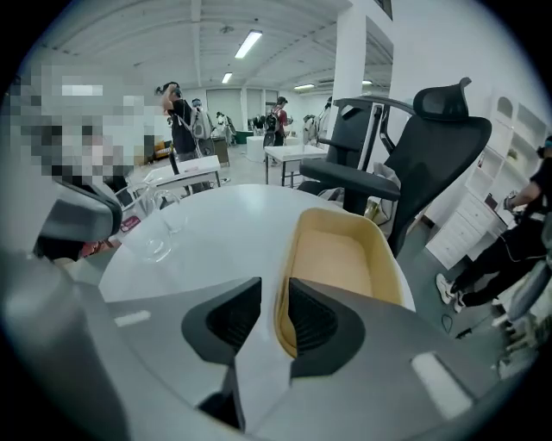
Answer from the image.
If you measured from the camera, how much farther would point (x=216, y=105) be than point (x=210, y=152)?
75.1 in

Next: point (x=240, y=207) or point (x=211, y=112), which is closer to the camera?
point (x=240, y=207)

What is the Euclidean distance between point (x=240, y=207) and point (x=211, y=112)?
250.2 in

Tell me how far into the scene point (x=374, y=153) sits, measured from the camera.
26.1 in

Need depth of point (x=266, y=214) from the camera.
9.9 in

